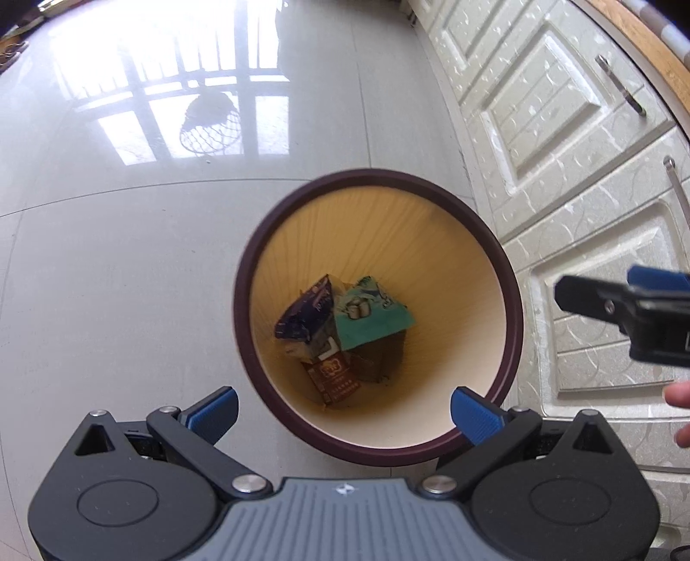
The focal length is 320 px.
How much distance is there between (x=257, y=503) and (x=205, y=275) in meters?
0.489

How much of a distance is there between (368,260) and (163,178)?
428 mm

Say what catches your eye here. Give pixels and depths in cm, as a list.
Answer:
- red-brown packet [334, 375]: 47.1 cm
- green packet [372, 317]: 43.6 cm
- round trash bin [509, 302]: 27.5 cm
- dark blue wrapper [304, 314]: 45.0 cm

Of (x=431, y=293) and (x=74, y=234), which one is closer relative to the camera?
(x=431, y=293)

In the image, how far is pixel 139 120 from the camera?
52.1cm

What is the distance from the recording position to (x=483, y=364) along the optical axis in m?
0.288

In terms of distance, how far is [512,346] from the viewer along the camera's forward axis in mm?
261

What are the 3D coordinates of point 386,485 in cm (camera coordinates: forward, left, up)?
(6.1, -0.9, -3.6)

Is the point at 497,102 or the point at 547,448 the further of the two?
the point at 497,102

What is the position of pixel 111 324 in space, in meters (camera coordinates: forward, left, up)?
(0.437, 0.392, -0.016)

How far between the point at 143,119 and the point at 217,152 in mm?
241

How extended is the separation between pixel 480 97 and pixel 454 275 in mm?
454

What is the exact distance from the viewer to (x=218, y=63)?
0.591m

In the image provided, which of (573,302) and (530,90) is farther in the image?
(530,90)

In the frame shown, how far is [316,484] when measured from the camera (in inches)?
2.40

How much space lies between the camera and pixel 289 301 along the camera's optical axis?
1.469 ft

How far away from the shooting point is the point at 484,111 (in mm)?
500

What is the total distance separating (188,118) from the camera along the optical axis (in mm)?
542
